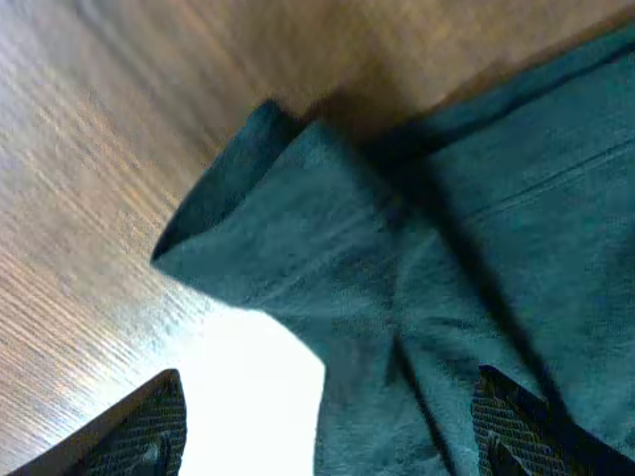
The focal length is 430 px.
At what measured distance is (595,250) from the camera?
11.8 centimetres

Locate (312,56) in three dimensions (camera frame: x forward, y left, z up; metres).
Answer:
(0.094, 0.001, 0.040)

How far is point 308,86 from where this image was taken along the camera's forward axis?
9.7cm

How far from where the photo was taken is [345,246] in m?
0.104

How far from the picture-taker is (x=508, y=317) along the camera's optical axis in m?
0.127

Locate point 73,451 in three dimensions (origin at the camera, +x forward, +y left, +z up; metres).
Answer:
(0.062, 0.035, -0.031)

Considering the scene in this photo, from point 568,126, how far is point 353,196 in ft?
0.186

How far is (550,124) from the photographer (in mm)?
103

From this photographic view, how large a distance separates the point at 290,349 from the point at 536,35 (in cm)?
10.5

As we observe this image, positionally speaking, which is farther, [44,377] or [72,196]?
[44,377]

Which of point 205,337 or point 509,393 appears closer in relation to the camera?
point 509,393

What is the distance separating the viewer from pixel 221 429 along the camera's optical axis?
0.145 metres

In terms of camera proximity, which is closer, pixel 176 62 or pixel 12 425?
pixel 176 62

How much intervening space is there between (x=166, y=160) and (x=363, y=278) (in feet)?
0.184

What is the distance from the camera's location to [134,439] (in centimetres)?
7.3

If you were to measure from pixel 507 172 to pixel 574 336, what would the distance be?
6.1cm

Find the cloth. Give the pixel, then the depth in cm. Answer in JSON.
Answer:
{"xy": [291, 226], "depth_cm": 10.2}

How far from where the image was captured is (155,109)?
98 millimetres
